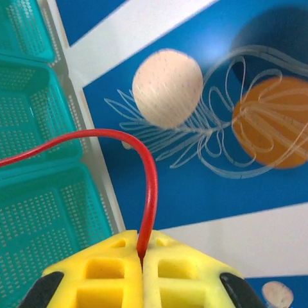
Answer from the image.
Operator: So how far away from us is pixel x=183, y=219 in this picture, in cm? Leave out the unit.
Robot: 57.1
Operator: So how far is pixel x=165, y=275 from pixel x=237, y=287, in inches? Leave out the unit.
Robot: 0.9
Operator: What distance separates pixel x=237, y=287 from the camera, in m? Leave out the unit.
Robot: 0.060
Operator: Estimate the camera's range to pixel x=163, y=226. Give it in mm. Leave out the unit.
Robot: 597
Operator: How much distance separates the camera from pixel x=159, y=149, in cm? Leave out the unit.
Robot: 58.5
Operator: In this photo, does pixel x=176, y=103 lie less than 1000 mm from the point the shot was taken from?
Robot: yes
